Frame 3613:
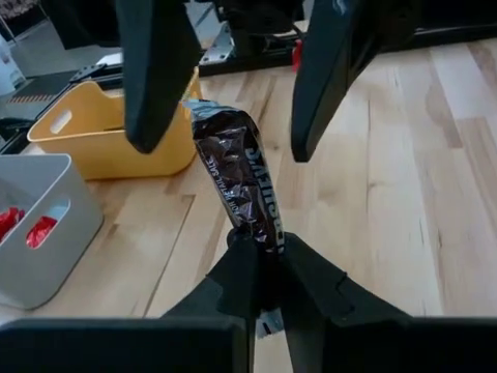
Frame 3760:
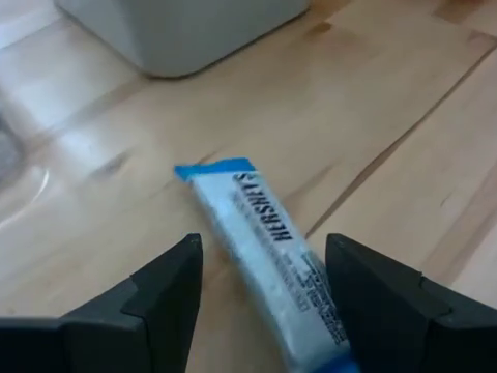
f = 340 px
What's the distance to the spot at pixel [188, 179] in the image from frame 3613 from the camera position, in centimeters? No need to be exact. around 39 centimeters
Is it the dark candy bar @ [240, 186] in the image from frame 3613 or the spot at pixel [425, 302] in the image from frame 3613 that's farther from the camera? the spot at pixel [425, 302] in the image from frame 3613
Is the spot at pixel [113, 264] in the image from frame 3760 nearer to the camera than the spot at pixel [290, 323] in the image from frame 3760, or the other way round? the spot at pixel [290, 323] in the image from frame 3760
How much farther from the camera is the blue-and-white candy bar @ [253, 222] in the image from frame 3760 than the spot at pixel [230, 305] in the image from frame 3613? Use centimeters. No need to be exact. 5 centimeters
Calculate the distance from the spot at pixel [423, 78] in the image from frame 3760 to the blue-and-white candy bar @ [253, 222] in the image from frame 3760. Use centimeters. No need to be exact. around 12 centimeters
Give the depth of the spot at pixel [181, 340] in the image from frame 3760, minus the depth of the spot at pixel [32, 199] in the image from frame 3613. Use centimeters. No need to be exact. -33 centimeters
